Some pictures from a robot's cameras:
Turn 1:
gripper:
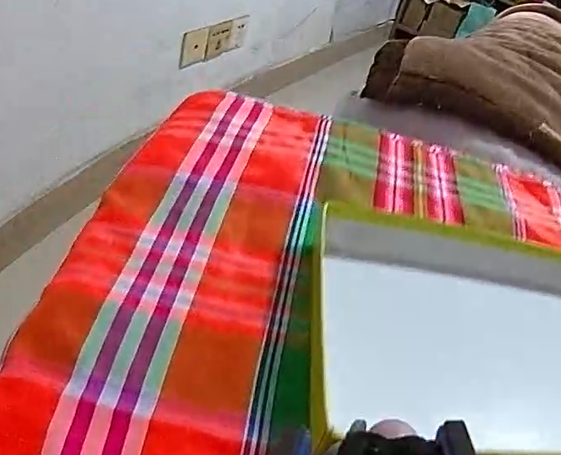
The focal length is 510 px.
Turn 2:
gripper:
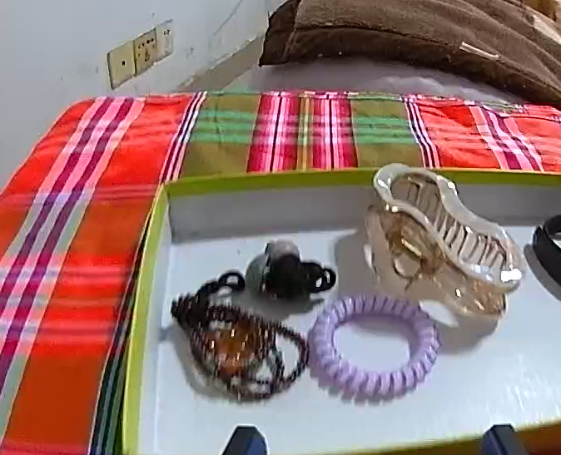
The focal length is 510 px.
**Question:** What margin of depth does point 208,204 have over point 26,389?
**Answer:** Point 208,204 is farther by 6.7 cm.

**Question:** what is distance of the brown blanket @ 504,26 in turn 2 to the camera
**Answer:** It's 54.9 cm away.

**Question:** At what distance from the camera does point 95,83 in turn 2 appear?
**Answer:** Maybe 104.8 cm.

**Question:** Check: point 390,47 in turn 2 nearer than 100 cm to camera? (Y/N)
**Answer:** Y.

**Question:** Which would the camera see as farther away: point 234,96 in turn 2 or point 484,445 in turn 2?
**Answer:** Point 234,96 in turn 2 is the farther one.

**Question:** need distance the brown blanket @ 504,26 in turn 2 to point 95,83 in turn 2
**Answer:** They're about 83.8 cm apart.

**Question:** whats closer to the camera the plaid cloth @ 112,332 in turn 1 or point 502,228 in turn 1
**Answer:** The plaid cloth @ 112,332 in turn 1 is the nearer one.

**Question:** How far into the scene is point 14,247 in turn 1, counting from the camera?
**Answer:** 90.8 cm.

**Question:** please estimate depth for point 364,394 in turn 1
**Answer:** Maybe 23.3 cm.

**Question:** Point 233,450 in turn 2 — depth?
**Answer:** Roughly 10.2 cm from the viewpoint.

